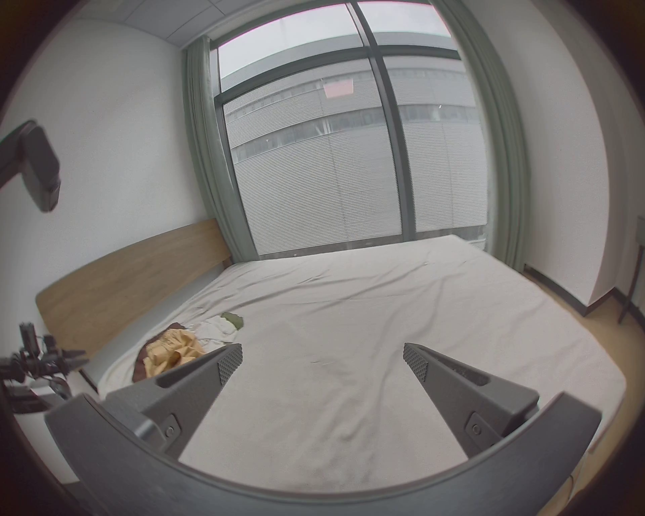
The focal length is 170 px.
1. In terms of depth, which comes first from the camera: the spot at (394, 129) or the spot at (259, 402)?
spot at (259, 402)
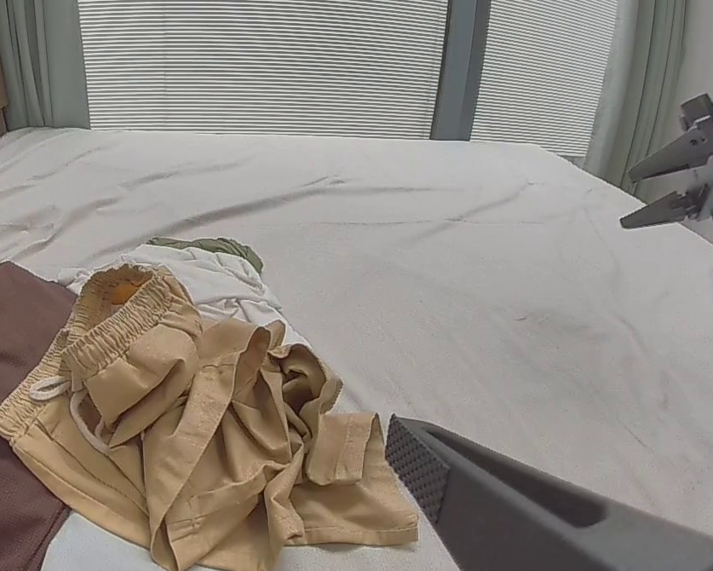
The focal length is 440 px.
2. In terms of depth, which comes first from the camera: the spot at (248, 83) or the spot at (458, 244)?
spot at (458, 244)
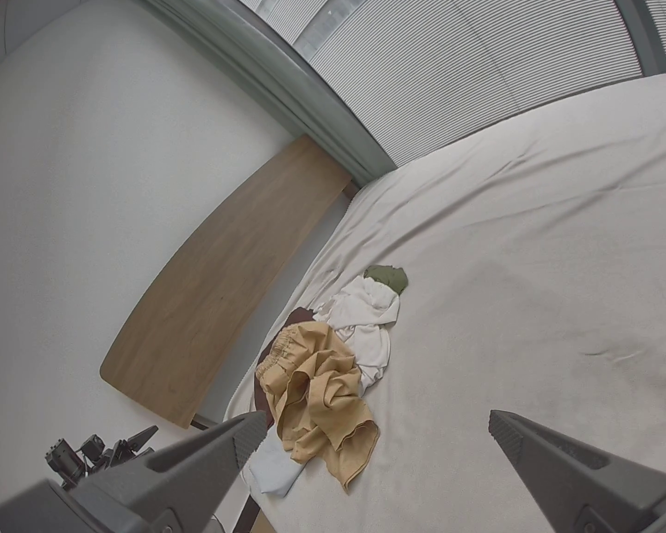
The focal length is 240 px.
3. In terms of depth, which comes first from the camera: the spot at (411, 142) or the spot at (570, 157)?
spot at (570, 157)
